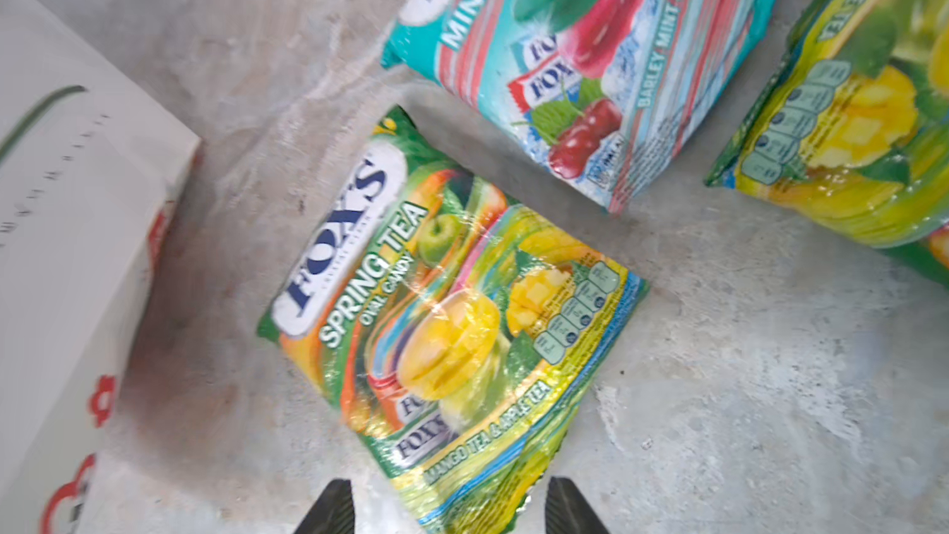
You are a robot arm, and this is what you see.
Q: How far must the fingertips go to be at the bag near (x=588, y=6) (cm)? Digits only.
A: 18
Q: would 6 centimetres of forward travel leave the gripper short of the green packet near (x=449, y=317)
(yes/no)
A: yes
